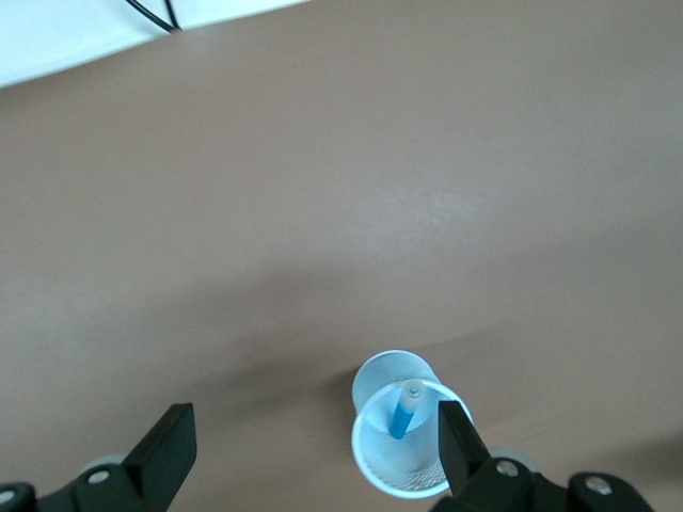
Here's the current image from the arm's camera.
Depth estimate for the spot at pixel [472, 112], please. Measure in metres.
0.395
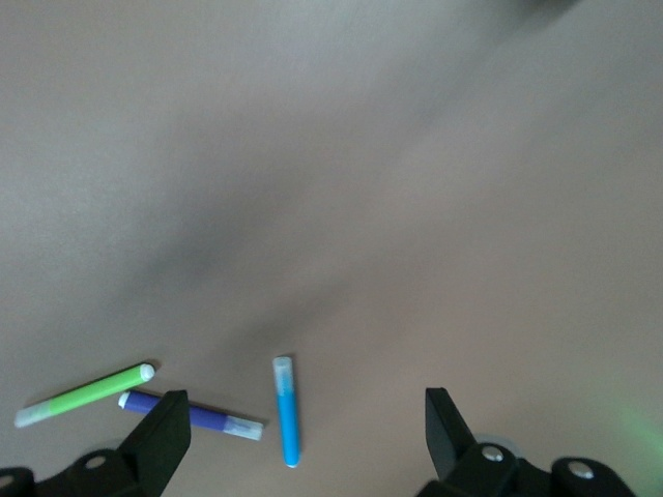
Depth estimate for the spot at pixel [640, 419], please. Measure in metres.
0.435
